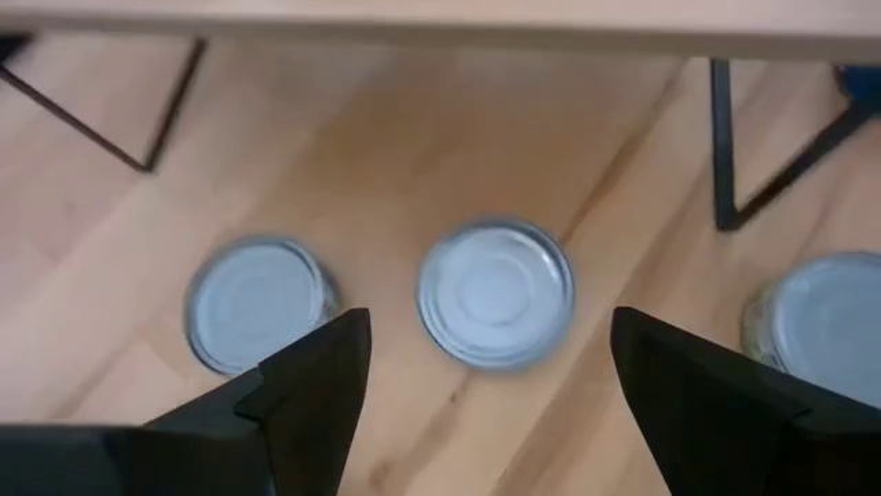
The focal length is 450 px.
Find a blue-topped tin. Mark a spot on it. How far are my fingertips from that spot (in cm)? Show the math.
Where the fingertips would meet: at (485, 329), depth ≈ 11.0 cm
Blue-topped tin: at (496, 292), depth ≈ 25.1 cm
Forward = object depth − fingertip depth = 25.1 − 11.0 = 14.1 cm
Right of the fingertips ≈ 1.9 cm
Down from the fingertips ≈ 0.4 cm
Straight-line distance = √(forward² + right² + down²) = √(14.1² + 1.9² + 0.4²) = 14.2 cm
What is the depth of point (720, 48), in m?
0.157
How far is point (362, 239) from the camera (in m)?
0.305
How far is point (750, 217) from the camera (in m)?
0.274
